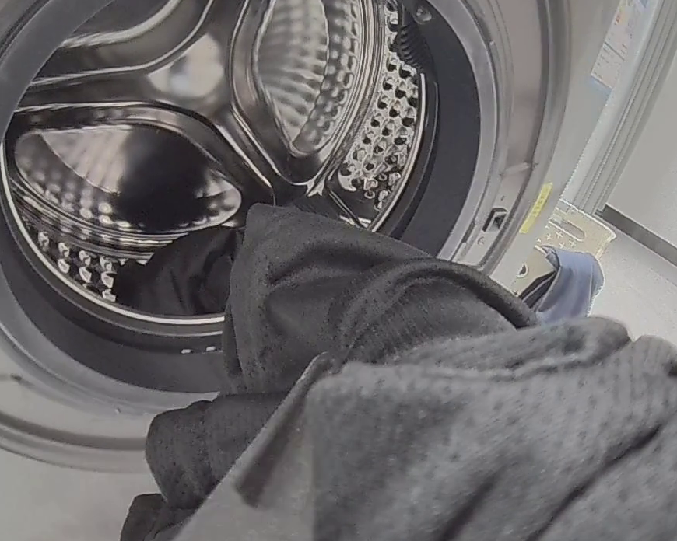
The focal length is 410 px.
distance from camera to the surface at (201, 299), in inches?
The camera is 14.9 in from the surface at (201, 299).
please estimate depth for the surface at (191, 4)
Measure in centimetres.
Estimated at 33.1 cm.
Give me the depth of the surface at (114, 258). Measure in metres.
Maybe 0.477 m.
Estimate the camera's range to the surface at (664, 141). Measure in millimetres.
Close to 1707 mm.
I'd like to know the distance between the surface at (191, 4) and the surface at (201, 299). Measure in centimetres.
My estimate is 29.1 cm.
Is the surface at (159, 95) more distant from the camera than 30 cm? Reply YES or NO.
YES
